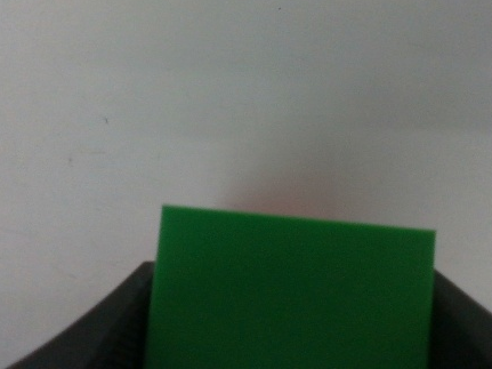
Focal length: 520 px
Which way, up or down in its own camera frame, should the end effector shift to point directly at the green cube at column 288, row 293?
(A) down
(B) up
(B) up
